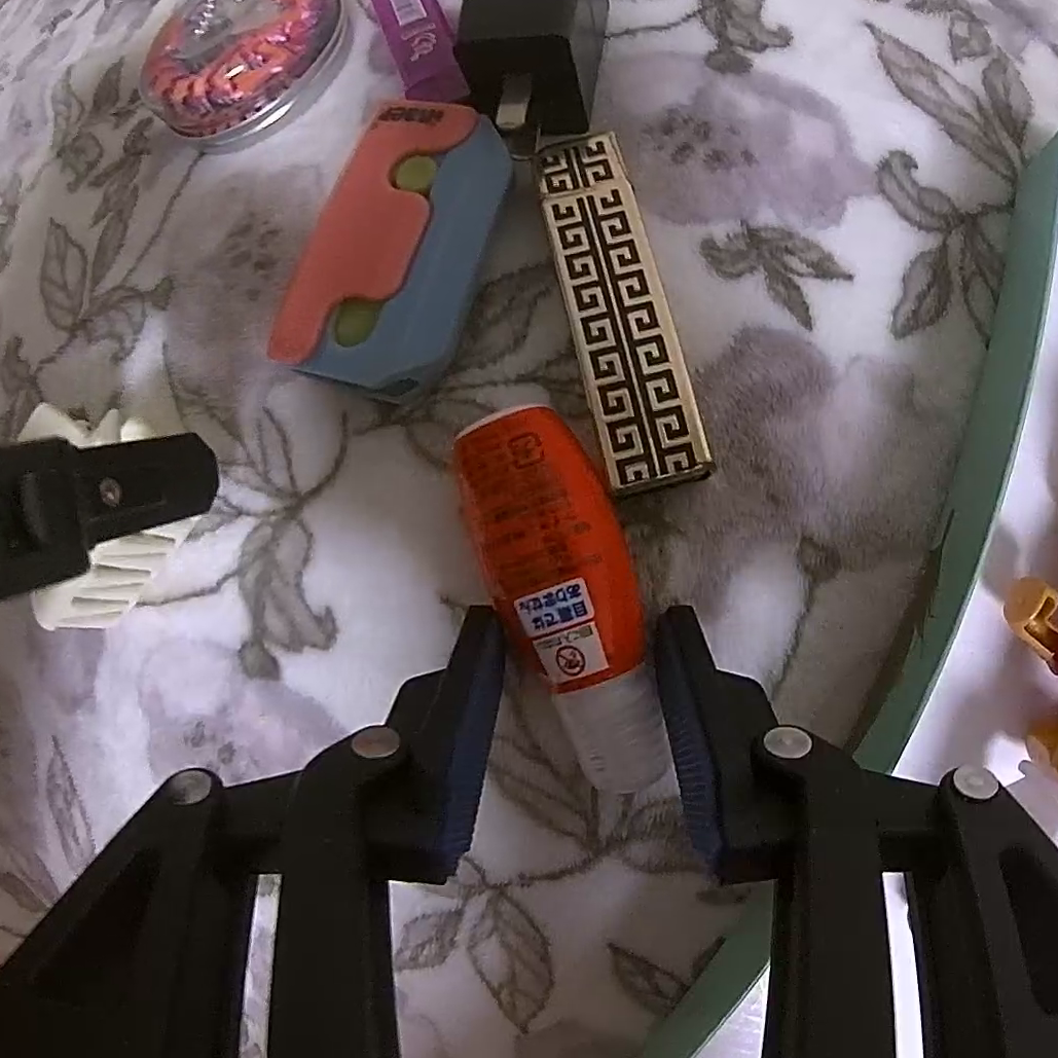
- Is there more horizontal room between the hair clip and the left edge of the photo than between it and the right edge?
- No
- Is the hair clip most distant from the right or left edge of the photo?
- Right
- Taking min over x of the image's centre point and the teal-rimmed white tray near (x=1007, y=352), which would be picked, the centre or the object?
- The centre
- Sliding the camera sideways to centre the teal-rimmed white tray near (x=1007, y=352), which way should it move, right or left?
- Right
